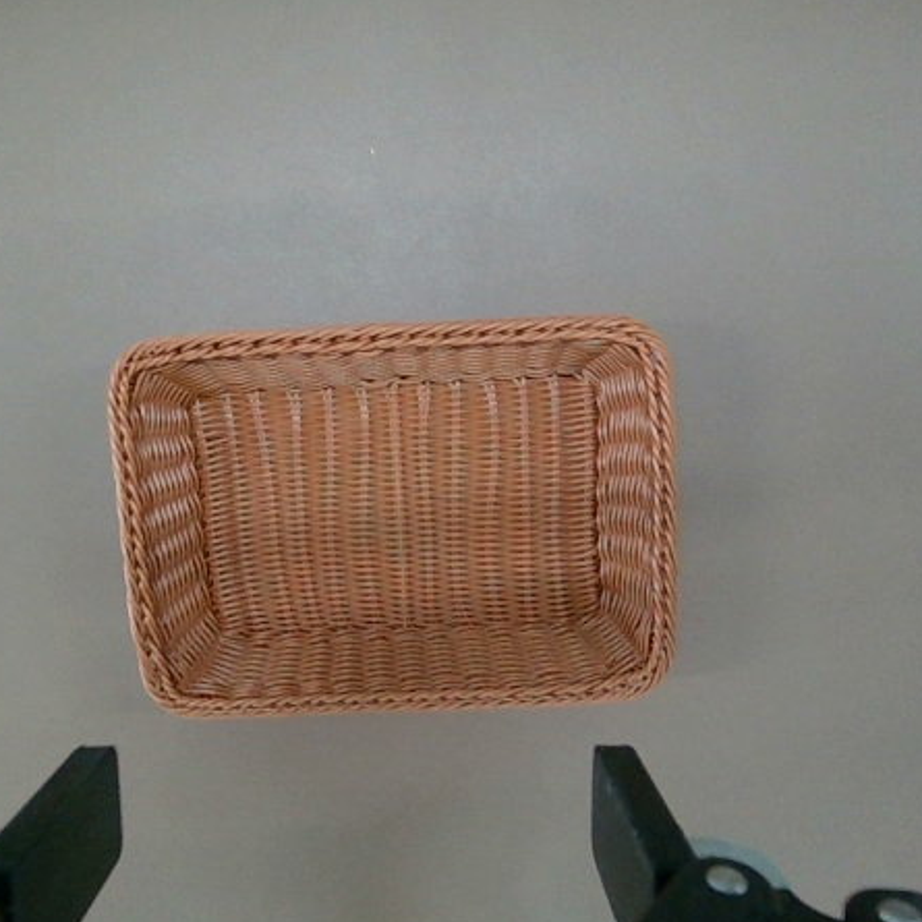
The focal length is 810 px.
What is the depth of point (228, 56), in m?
0.514
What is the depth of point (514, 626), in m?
0.560
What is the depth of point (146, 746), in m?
0.578
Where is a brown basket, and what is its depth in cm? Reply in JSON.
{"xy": [382, 514], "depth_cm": 55.2}
